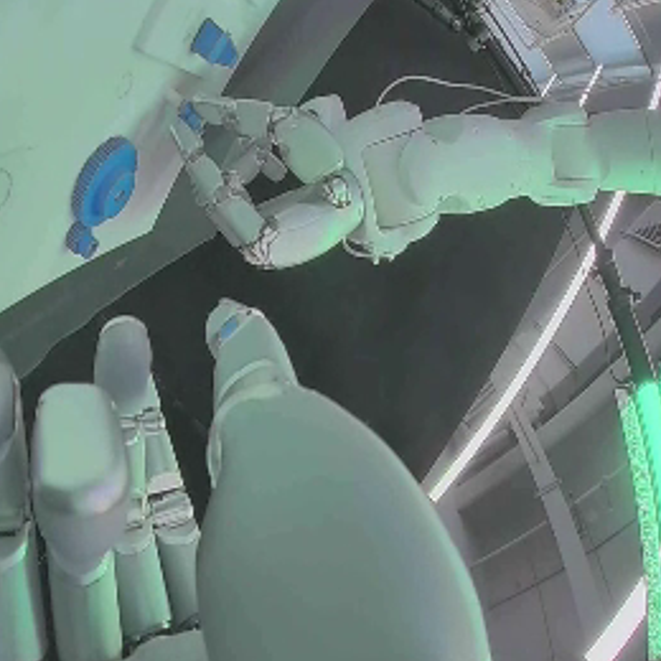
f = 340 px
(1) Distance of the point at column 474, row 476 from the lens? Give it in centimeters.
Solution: 331.0 cm
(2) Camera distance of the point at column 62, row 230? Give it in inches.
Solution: 8.1 in
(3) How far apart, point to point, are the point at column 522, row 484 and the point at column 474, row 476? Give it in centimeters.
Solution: 51.9 cm
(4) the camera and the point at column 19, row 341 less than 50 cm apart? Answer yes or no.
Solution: yes
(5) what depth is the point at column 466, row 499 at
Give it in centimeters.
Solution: 324.6 cm
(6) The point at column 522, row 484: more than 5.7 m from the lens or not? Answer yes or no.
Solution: no
